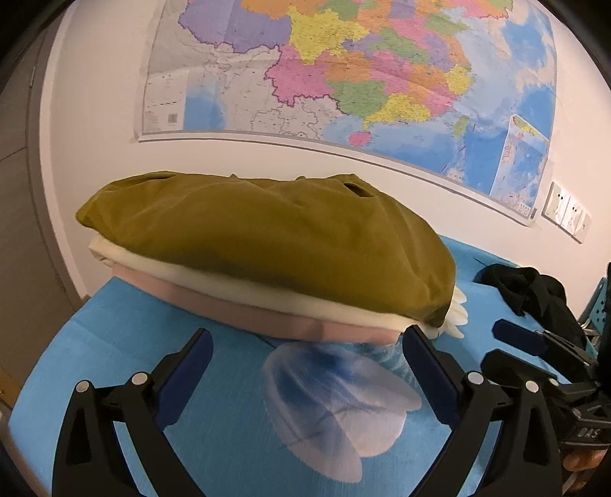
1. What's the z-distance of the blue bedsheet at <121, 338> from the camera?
Estimated at 7.1 inches.
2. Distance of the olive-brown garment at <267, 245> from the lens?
Roughly 7.9 inches.
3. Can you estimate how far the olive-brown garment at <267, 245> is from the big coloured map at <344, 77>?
Just about 12.8 inches.
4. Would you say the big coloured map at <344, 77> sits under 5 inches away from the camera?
no
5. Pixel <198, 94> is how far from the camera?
Its depth is about 13.9 inches.
